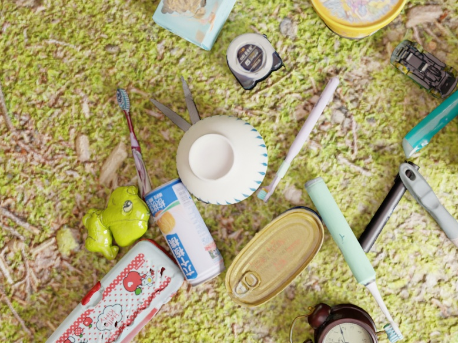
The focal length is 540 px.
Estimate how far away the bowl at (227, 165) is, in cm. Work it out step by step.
Edge pixels: (176, 159), (267, 159)
True size ~ 11.5 cm
Size in pixels = 267 - 176 = 91 px
Depth = focal length * true size / size in pixels = 540 * 11.5 / 91 = 68.2 cm
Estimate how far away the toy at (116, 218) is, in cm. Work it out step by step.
Edge pixels: (85, 247), (144, 200)
True size ~ 9.8 cm
Size in pixels = sqrt((144 - 85)**2 + (247 - 200)**2) = 75 px
Depth = focal length * true size / size in pixels = 540 * 9.8 / 75 = 70.6 cm
